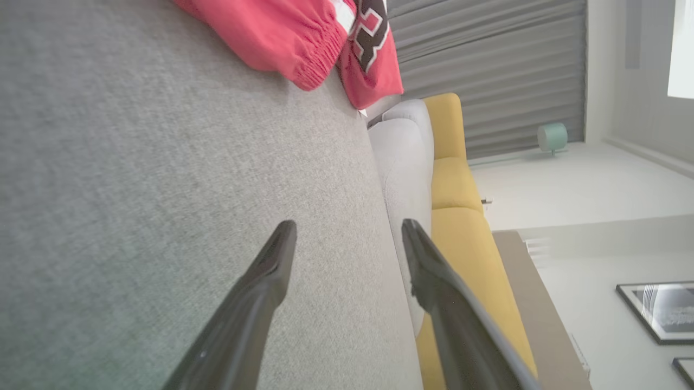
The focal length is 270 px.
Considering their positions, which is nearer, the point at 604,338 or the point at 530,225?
the point at 604,338

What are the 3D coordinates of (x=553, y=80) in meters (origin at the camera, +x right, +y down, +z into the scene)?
(2.415, -1.471, 2.995)

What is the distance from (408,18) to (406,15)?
40mm

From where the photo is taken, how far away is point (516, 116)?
3262 millimetres

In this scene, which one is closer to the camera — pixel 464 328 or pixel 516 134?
pixel 464 328

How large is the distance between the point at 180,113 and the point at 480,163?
375.0 centimetres

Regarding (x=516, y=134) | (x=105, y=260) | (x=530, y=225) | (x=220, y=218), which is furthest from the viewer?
(x=516, y=134)

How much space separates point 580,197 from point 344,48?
256.9 centimetres

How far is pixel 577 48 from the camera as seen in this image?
9.207ft

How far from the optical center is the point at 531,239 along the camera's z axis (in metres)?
1.856

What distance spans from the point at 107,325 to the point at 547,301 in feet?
5.352

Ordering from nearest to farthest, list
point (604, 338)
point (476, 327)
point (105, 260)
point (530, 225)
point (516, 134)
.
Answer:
point (476, 327) → point (105, 260) → point (604, 338) → point (530, 225) → point (516, 134)

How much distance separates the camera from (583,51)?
280.1cm

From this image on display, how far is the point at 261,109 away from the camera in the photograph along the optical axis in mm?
159

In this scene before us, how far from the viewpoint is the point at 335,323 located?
0.209 m

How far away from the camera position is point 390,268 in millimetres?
374

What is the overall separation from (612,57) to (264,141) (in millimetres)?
4203

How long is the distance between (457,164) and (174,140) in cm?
265.4

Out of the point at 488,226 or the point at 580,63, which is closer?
the point at 488,226

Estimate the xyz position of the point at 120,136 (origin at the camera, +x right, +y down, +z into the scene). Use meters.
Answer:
(-0.082, -0.025, 0.093)

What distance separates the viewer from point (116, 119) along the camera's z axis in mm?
92

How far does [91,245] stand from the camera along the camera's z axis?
8.4 cm

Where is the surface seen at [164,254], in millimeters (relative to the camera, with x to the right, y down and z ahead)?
(-73, 19, 103)
